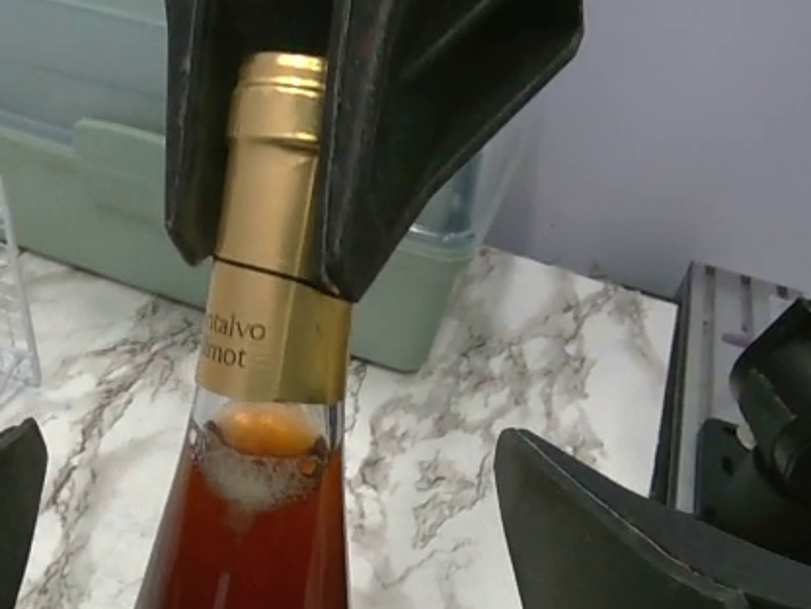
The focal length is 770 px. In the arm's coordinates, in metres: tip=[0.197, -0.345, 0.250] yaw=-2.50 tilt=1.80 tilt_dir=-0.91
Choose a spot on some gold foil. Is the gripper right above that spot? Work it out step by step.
Gold foil: pixel (277, 332)
Going straight down, the gripper lands at: (268, 448)
Offset right in the picture ≈ -0.001 m
Offset up in the picture ≈ 0.004 m
Picture right, in the arm's axes = (cos(yaw), sin(yaw)) = (cos(-2.50), sin(-2.50)) = (-0.801, -0.598)
Picture up, in the arm's axes = (-sin(yaw), cos(yaw)) = (0.598, -0.801)
Move = offset right * picture right + offset up * picture up = -0.001 * (-0.801, -0.598) + 0.004 * (0.598, -0.801) = (0.003, -0.003) m
Goal = tip + move = (0.197, -0.345) + (0.003, -0.003) = (0.200, -0.348) m
Length of the move = sqrt(0.003^2 + (-0.003)^2) = 0.004 m
Lined up (within 0.02 m)? 0.004 < 0.02, so yes
